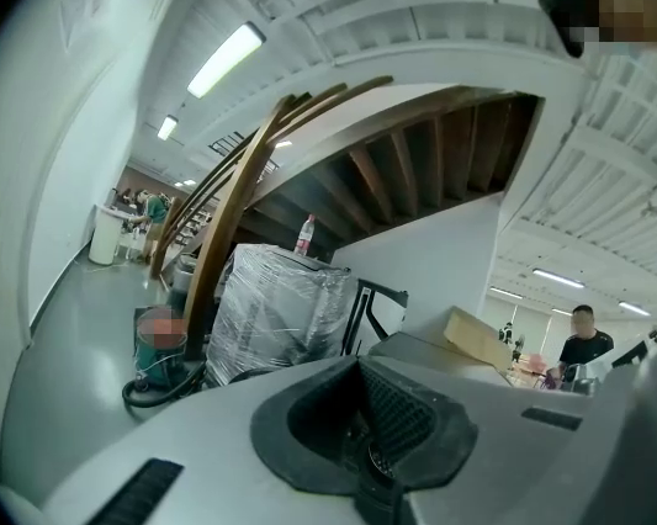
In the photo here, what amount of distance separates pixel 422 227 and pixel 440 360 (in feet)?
5.032

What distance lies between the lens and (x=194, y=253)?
184.8 centimetres

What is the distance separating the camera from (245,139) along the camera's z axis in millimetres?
1600

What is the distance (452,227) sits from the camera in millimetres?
1684

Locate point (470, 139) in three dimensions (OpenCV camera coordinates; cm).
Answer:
(94.2, -86.3, 93.1)

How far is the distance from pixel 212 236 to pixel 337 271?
95.6 centimetres

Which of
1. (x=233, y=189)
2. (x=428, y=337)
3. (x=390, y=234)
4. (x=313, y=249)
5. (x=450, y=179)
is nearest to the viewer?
(x=233, y=189)

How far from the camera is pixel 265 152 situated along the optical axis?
1322 mm

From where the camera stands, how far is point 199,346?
4.214 ft

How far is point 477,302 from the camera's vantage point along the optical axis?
1.480 metres

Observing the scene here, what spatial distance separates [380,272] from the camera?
198.6 centimetres

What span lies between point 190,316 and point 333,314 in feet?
3.619

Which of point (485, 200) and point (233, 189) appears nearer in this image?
point (233, 189)

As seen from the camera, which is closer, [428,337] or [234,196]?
[234,196]

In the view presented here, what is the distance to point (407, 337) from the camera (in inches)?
36.92

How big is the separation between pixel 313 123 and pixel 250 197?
0.712m

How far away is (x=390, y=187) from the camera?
1516 millimetres

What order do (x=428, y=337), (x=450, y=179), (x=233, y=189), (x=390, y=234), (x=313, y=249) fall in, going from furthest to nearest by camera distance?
(x=313, y=249), (x=390, y=234), (x=428, y=337), (x=450, y=179), (x=233, y=189)

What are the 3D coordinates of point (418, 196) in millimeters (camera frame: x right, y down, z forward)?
(904, -686, 1713)

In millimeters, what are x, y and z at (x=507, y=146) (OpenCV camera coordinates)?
(1445, -1003, 991)

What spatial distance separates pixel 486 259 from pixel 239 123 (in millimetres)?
3368

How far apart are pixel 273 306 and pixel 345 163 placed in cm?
102.0
